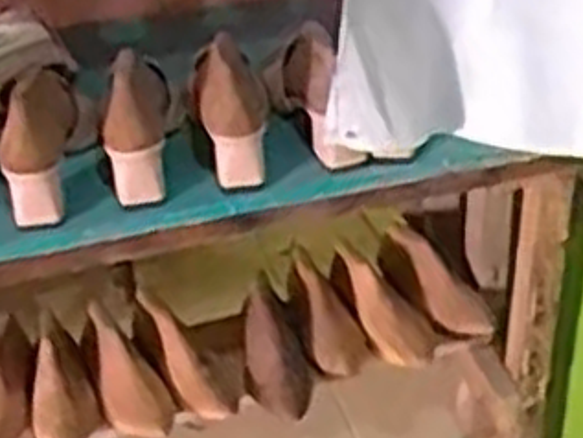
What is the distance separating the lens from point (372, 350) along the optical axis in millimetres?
1696

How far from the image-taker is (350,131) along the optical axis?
4.214 ft

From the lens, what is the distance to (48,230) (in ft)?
4.16

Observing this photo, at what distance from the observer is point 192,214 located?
1.30m

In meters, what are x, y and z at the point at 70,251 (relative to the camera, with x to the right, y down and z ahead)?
(-0.216, 0.032, 1.265)

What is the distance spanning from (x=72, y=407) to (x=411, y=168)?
560mm

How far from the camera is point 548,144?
4.440 feet

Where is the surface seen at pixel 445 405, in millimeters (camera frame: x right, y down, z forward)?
(230, 278, 1890)

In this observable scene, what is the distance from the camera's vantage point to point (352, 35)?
1.27 m

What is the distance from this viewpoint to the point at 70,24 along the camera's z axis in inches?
66.64

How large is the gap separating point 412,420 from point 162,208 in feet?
2.52

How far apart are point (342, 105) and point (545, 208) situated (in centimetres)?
34.8

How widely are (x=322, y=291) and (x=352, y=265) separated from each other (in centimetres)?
5.3

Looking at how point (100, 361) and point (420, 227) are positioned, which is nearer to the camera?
point (100, 361)

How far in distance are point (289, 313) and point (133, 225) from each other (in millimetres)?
513

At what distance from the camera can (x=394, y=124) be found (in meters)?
1.33

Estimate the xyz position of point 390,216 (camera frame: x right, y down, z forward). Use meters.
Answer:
(0.143, -0.004, 1.838)

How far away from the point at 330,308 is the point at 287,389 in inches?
5.78

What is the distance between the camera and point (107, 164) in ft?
4.23
